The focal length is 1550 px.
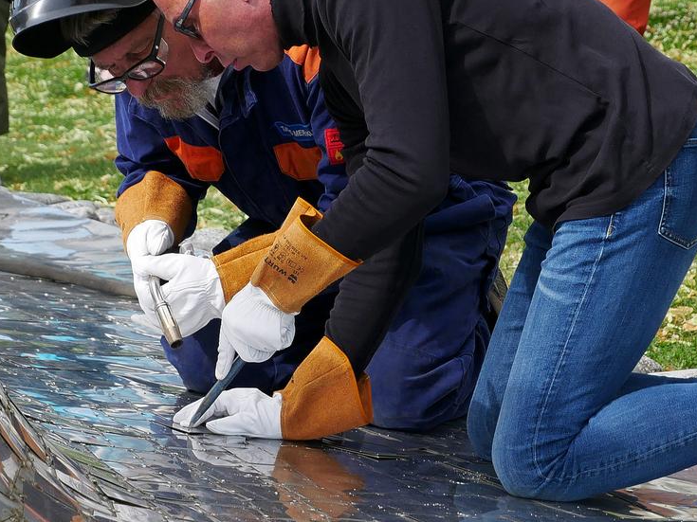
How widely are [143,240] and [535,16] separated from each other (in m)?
0.99

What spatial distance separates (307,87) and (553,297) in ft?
2.32

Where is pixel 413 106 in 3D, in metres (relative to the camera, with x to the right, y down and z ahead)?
(0.09, -0.21, 2.10)

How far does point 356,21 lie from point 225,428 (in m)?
0.78

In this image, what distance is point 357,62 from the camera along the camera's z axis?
212cm

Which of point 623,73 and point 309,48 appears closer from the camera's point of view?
point 623,73

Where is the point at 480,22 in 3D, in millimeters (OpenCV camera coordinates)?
(188, -341, 2206)

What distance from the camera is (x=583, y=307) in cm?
237

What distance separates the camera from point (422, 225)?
2755 millimetres

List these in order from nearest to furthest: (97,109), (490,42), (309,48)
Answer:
(490,42) → (309,48) → (97,109)

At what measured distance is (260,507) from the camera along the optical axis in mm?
2068

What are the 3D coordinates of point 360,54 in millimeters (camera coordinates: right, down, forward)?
(17, -283, 2114)

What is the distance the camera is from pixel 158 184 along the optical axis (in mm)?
3074

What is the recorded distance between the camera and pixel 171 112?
2.79 metres

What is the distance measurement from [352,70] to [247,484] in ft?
2.01

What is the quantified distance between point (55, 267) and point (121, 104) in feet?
2.15

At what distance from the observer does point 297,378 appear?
98.0 inches

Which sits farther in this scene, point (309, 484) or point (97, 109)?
point (97, 109)

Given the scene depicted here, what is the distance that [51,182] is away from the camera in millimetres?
5529

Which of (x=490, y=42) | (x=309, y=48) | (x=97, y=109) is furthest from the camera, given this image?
(x=97, y=109)

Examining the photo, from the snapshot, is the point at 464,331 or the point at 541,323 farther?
the point at 464,331

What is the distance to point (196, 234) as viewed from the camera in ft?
13.9

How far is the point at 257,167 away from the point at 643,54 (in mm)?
877
